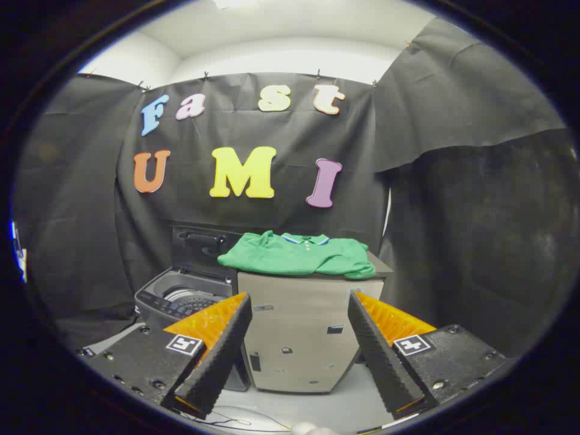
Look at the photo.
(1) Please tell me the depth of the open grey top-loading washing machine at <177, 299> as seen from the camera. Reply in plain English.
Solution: The open grey top-loading washing machine at <177, 299> sits about 26.3 inches away.
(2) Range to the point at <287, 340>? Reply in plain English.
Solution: 18.5 inches, roughly.
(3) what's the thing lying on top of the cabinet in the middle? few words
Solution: a green polo shirt
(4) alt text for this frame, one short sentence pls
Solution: A two-fingered gripper faces a cabinet with a garment on top, beside an open washer and in front of a dark curtain with colourful letters.
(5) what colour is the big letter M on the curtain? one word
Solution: Yellow
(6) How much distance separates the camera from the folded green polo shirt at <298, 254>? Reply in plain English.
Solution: The depth is 19.9 inches.
